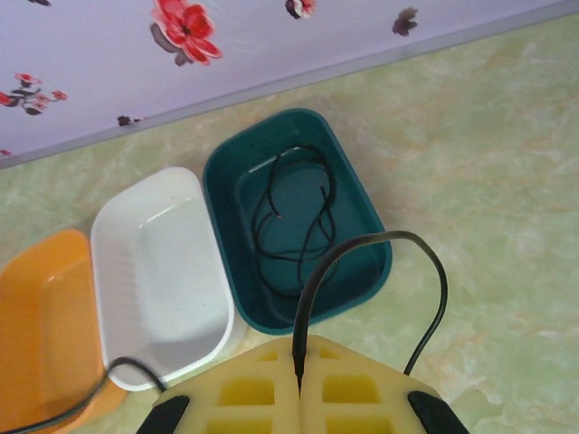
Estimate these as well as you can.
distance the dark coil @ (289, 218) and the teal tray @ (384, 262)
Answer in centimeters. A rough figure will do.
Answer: Approximately 15 cm.
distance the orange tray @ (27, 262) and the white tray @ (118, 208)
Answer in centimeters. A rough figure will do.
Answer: Approximately 16 cm.
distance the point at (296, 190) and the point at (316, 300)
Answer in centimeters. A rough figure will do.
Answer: Approximately 14 cm.
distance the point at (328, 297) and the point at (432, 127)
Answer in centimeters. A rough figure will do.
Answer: Approximately 24 cm.
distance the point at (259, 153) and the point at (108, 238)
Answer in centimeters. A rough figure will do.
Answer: Approximately 23 cm.
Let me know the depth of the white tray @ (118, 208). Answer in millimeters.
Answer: 467 mm, roughly.
